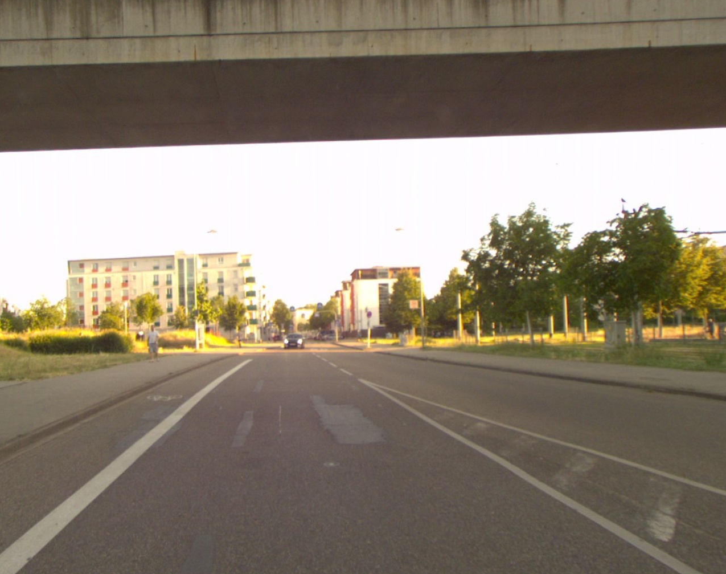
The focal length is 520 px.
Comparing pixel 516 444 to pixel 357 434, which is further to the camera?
pixel 357 434

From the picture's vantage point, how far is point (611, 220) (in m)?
22.1

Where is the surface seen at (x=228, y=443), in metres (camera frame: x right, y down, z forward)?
(-2.01, 2.30, 7.25)

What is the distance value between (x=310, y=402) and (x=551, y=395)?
5.76 metres

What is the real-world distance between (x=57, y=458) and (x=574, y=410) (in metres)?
9.23

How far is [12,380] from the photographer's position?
14141 mm

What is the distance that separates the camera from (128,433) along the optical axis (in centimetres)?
777

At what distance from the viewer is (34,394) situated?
11.5m

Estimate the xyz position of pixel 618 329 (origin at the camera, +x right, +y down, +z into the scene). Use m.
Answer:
(11.97, 2.21, 27.09)

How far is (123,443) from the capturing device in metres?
7.06

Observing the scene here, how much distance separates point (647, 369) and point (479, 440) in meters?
12.6

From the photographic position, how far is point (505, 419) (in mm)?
9516

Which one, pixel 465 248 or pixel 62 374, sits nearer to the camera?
pixel 62 374

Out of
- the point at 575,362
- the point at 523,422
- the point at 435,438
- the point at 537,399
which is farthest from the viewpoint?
the point at 575,362

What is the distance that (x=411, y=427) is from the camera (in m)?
8.61

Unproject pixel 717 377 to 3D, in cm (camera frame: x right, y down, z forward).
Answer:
(935, 252, 1547)

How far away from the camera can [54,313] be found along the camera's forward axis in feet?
208

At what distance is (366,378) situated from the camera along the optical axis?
55.3ft

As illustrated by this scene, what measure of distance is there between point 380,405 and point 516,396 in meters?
3.70

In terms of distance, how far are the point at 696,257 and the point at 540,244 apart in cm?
2806

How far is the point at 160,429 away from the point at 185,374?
33.6ft

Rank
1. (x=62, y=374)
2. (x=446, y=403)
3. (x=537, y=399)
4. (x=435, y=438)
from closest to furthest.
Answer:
(x=435, y=438) < (x=446, y=403) < (x=537, y=399) < (x=62, y=374)
